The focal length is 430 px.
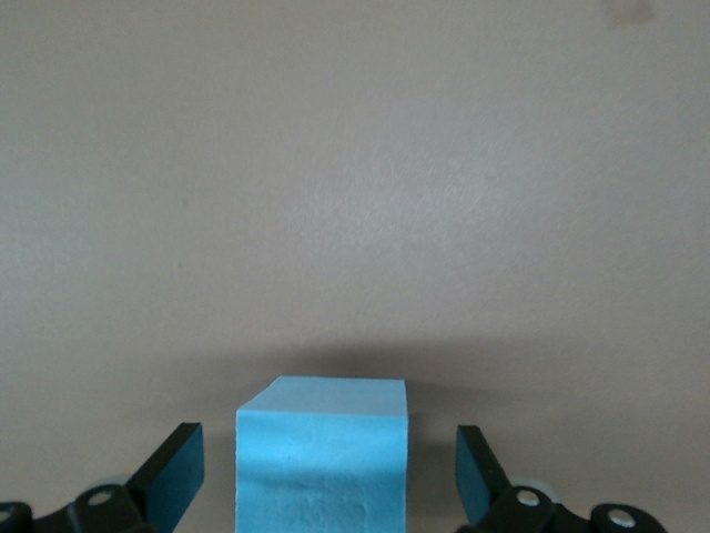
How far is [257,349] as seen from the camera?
0.20 metres

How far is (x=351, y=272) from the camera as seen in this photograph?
20.2 centimetres

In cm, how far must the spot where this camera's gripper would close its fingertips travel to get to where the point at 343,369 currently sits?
4.2

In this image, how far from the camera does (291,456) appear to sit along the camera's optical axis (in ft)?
0.46

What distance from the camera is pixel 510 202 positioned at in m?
0.20

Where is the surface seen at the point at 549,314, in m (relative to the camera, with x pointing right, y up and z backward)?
(0.087, -0.020, -0.196)

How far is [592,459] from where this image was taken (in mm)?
194

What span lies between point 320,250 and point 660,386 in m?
0.17

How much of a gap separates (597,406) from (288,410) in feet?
0.47

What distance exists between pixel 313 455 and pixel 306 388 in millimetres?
41

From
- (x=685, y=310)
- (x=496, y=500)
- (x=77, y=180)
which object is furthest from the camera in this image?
(x=77, y=180)

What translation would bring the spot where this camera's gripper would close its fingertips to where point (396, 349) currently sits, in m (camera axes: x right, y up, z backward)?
(0.028, 0.026, -0.036)

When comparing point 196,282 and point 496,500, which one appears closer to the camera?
point 496,500

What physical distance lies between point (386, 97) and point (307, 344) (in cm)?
12.2

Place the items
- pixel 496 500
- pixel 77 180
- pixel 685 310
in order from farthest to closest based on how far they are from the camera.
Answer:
1. pixel 77 180
2. pixel 685 310
3. pixel 496 500

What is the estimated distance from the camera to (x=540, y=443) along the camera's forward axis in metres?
0.20

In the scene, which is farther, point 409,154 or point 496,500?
point 409,154

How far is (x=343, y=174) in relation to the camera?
203 mm

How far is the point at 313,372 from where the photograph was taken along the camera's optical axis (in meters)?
0.20

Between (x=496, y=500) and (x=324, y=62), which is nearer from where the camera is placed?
(x=496, y=500)

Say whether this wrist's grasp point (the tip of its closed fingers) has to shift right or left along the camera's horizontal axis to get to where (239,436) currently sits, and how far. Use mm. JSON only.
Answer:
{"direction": "left", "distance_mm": 29}

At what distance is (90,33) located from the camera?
0.21m

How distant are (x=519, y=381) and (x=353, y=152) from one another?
0.430ft

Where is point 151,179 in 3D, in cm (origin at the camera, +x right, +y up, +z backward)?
(-10.1, 4.5, -20.9)

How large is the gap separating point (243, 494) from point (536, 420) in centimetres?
13.1

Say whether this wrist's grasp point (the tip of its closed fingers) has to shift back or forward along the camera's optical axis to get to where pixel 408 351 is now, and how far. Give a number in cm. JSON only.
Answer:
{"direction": "forward", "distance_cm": 3.6}

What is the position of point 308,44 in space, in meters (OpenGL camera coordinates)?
(-0.024, 0.108, -0.205)
